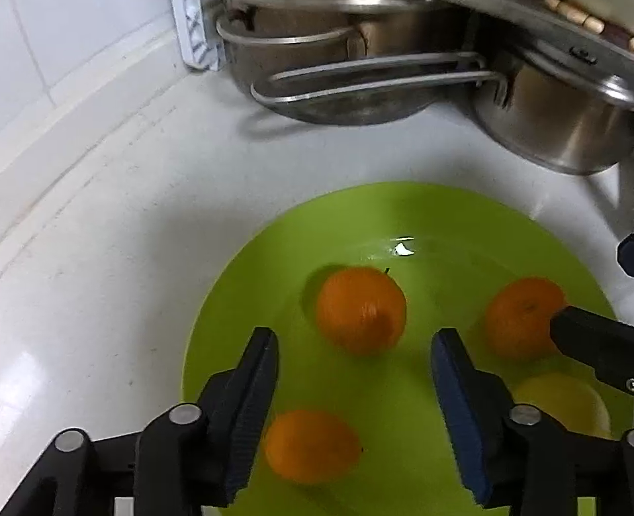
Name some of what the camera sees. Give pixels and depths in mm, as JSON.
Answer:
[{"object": "smaller orange fruit", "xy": [312, 446], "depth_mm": 144}, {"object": "yellow fruit", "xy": [562, 405], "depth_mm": 129}]

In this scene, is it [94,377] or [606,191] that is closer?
[94,377]

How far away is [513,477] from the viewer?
0.061 m

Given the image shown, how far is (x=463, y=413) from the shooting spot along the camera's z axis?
0.267 feet

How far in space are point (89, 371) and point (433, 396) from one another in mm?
179

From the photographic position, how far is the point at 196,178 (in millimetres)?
266

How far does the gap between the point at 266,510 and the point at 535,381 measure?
0.402 feet

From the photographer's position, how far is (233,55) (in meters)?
0.291

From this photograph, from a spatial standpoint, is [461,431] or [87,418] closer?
[461,431]

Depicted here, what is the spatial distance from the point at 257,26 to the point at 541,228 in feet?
0.712

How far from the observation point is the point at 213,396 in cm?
8.7

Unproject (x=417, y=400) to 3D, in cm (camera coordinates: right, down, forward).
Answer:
(4.6, 6.7, 17.9)

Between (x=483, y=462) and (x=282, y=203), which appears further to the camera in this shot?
(x=282, y=203)

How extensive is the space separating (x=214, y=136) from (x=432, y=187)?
0.542 ft

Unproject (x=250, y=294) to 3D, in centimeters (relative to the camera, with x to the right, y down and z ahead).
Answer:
(-3.3, 1.8, 19.9)

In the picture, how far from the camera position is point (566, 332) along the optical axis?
11.7cm

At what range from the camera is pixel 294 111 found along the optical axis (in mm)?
288

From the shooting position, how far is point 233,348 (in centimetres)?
18.5
